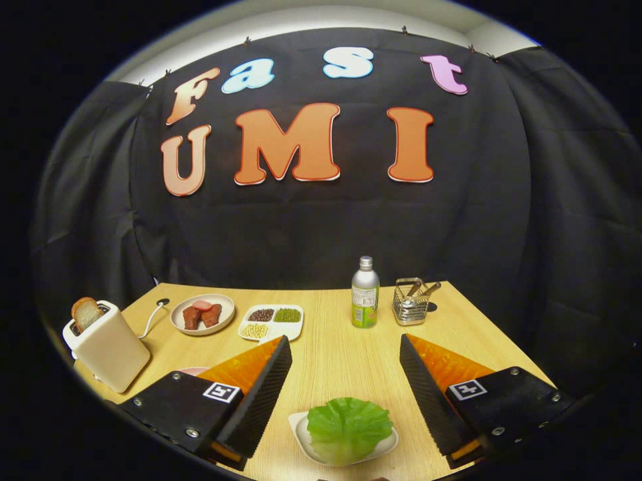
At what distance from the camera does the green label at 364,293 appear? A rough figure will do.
45 centimeters
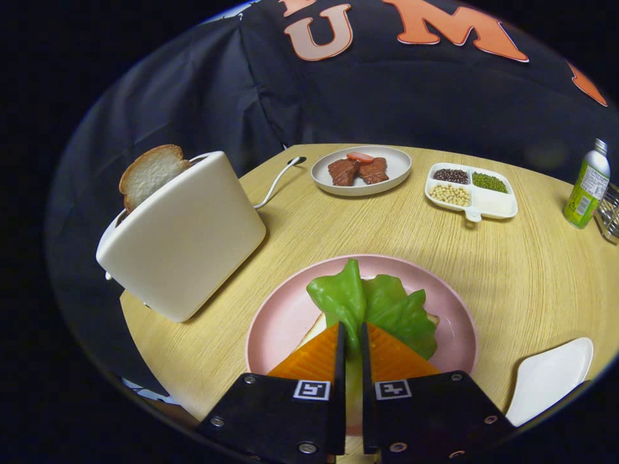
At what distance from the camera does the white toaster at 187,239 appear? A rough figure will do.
22 centimeters
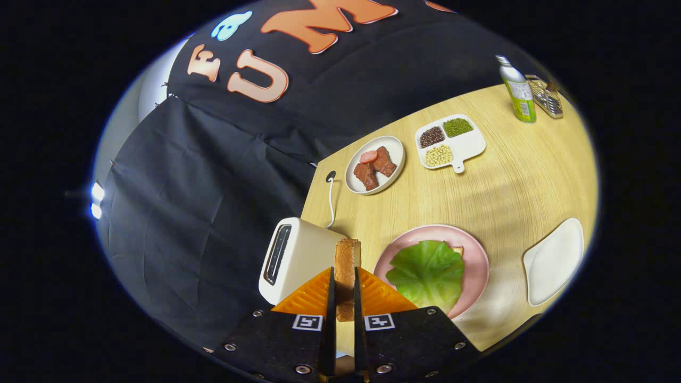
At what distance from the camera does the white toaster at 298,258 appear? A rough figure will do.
30 centimeters
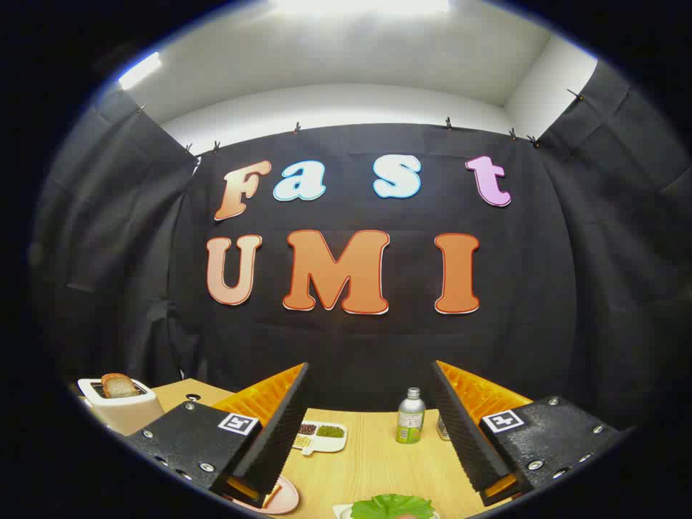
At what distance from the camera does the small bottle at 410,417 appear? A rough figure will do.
38 centimeters
